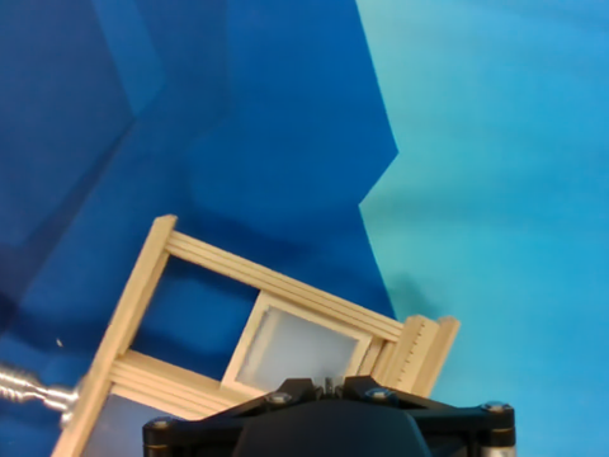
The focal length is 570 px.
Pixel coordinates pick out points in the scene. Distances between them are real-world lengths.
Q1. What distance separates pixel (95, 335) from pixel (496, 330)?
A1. 19.7cm

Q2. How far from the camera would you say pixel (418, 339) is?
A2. 26.9cm

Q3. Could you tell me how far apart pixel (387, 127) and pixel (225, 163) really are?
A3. 7.9cm

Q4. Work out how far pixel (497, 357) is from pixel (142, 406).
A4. 17.7cm

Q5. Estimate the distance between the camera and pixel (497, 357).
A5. 29.2cm

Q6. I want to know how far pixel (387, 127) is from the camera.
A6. 27.6cm

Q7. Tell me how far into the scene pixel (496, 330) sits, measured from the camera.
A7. 29.0cm

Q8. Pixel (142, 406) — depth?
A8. 27.0cm

